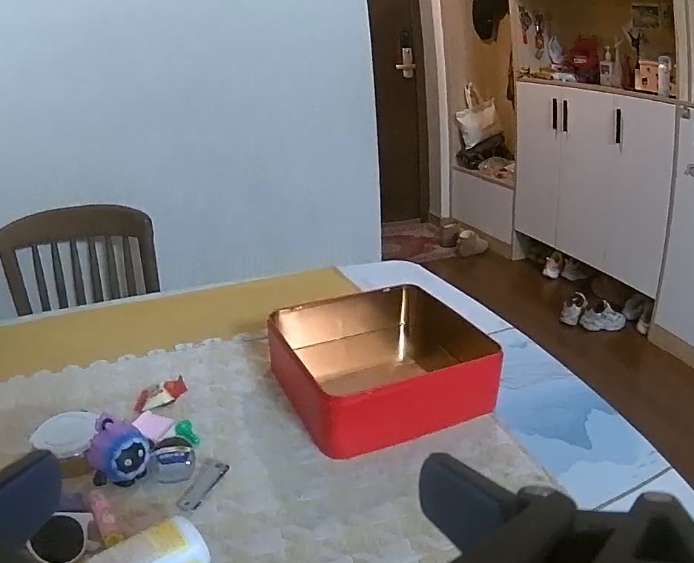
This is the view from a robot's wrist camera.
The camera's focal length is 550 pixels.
Where along the depth axis is the cream quilted mat at <329, 525>, counting from the camera? Answer in a sentence.
From the viewpoint of this photo, the cream quilted mat at <329, 525> is 0.38 metres away.
How distant is the spot at <688, 431> from the spot at <693, 144>? Answer in a sentence.
Measured point to point, the spot at <693, 144> and the spot at <688, 431> are 1.01 metres apart.
Depth reading at the spot at <688, 431>? Answer in a sentence.
In camera coordinates, the spot at <688, 431> has a depth of 1.54 metres.
Please tell me whether the spot at <693, 144> or the spot at <42, 113> is farther from the camera. Answer in a sentence.
Between the spot at <693, 144> and the spot at <42, 113>, the one lying at greater depth is the spot at <693, 144>.
Which has the larger distance to the camera, the spot at <351, 41> or the spot at <58, 148>? Answer in a sentence.
Comparing the spot at <58, 148> and the spot at <351, 41>, the more distant object is the spot at <351, 41>.
